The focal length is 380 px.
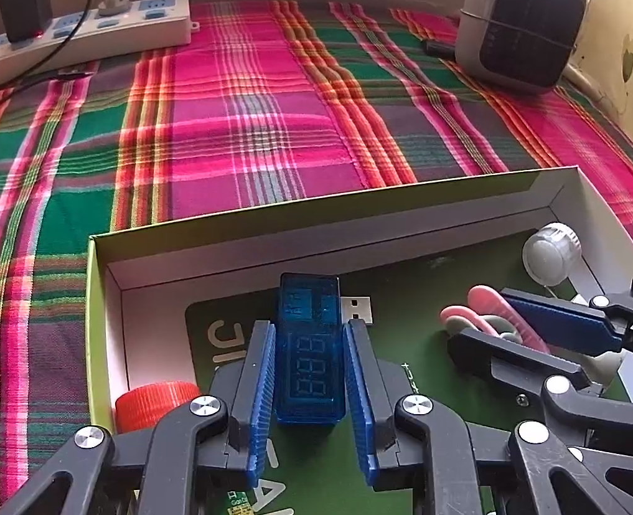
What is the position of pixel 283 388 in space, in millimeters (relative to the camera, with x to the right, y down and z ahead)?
(-10, 41, 116)

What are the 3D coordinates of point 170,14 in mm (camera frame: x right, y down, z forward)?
(-118, -196, 251)

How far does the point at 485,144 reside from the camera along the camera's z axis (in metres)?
0.239

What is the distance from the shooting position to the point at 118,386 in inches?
4.29

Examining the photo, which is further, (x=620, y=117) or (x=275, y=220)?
(x=620, y=117)

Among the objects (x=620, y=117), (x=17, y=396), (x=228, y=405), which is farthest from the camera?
(x=620, y=117)

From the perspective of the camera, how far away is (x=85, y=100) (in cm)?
21.1

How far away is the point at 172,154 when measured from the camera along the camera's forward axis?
18.8cm

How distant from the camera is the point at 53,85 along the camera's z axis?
22.2 centimetres

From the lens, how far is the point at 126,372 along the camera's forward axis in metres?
0.122

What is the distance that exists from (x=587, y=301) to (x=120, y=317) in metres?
0.224

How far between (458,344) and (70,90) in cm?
29.0

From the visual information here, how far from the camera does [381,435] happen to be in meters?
0.075

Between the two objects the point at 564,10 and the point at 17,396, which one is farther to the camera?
the point at 564,10

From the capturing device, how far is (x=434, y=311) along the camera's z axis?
15.6cm

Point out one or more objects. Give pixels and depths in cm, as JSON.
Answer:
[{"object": "USB meter", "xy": [310, 351], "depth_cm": 12.2}, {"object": "red-capped bottle", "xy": [157, 404], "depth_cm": 9.4}, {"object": "green-floored cardboard box", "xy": [98, 283], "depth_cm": 11.1}]

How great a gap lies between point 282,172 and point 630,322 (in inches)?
6.90

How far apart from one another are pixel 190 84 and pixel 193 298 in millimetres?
165
